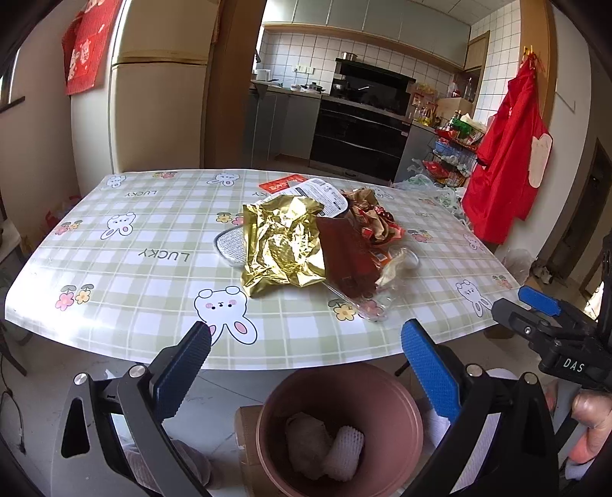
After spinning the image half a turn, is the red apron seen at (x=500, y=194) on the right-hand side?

No.

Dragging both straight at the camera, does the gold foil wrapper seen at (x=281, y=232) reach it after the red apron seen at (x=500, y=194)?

No.

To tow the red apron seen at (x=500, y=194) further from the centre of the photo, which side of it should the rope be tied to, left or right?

Right.

